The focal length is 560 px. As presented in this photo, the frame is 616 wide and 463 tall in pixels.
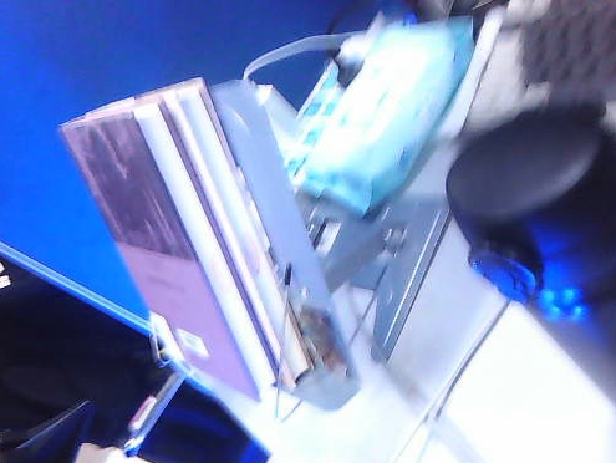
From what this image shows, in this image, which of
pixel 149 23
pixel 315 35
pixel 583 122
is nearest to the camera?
pixel 583 122

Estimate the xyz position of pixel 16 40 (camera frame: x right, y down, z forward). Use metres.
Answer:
(-0.302, -0.198, 0.586)

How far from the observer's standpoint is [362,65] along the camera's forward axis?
2.168 feet

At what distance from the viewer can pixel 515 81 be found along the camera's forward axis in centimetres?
54.1

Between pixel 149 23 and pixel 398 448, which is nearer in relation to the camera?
pixel 398 448

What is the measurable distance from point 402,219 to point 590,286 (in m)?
0.338

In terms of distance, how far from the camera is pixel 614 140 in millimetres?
195

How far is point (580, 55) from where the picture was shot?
0.445 meters

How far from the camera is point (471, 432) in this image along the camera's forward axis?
15.04 inches

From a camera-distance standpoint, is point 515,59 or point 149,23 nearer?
point 515,59

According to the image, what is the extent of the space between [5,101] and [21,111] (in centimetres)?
1.8

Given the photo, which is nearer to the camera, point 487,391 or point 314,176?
point 487,391

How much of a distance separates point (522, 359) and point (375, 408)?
0.122 m

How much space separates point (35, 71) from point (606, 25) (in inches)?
21.03

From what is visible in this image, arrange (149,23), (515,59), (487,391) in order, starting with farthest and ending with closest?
(149,23) → (515,59) → (487,391)

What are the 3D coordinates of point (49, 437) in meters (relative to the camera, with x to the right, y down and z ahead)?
(-0.221, 0.175, 0.468)

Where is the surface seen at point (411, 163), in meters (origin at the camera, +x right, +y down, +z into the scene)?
(0.104, -0.068, 0.580)

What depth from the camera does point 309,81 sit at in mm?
813

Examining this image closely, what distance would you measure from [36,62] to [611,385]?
0.596 metres

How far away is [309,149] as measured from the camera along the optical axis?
0.648 m

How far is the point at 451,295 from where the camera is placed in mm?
458

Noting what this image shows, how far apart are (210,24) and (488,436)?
0.573 m

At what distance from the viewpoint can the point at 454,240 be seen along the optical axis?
1.600 ft
